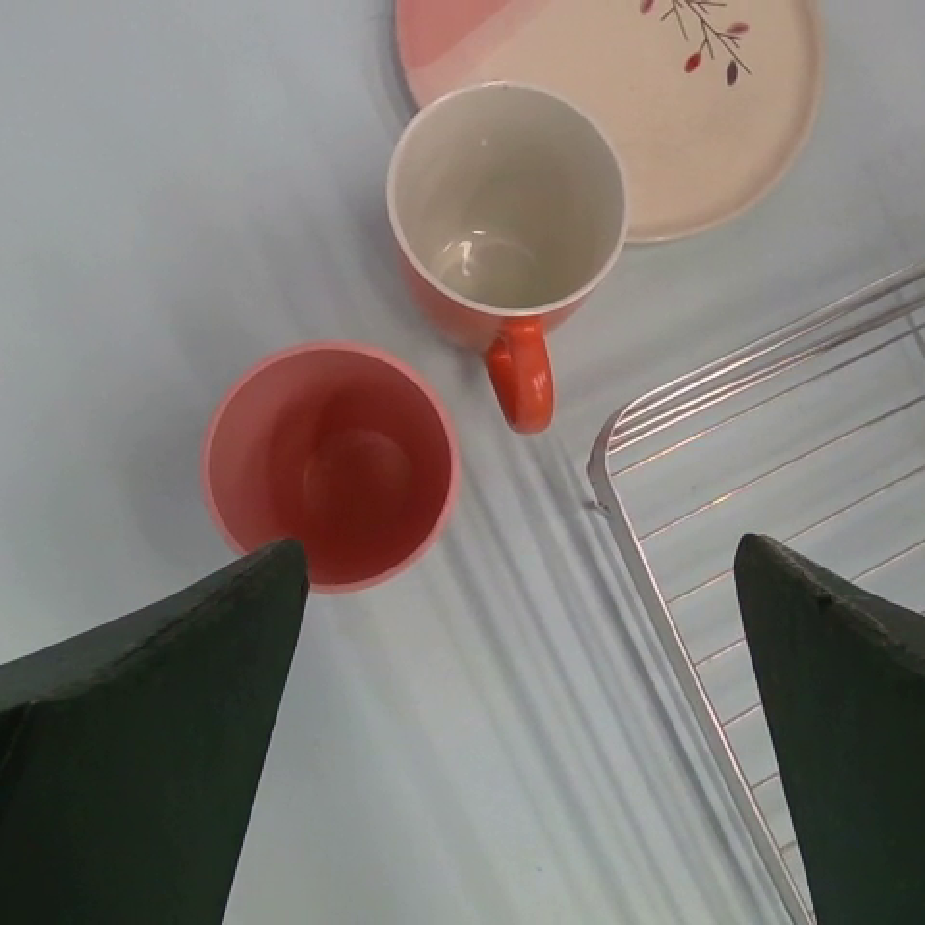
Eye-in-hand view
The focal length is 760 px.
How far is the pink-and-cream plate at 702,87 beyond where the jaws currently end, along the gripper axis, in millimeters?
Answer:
The pink-and-cream plate at 702,87 is 298 millimeters ahead.
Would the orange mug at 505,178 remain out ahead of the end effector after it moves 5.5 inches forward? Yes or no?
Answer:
yes
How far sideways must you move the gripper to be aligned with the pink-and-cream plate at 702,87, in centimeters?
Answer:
From here, 9.0 centimeters right.
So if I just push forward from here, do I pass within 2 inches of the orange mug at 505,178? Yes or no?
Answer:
yes
